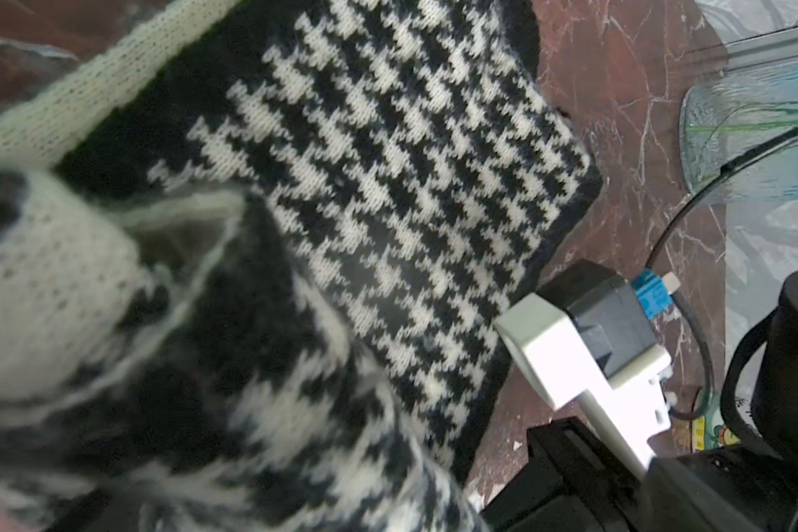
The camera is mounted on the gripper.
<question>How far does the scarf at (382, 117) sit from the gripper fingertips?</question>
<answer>It measures 13.8 cm.</answer>
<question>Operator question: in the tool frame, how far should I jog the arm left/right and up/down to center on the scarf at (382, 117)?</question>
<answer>You'd move 0.6 cm left and 2.9 cm up.</answer>
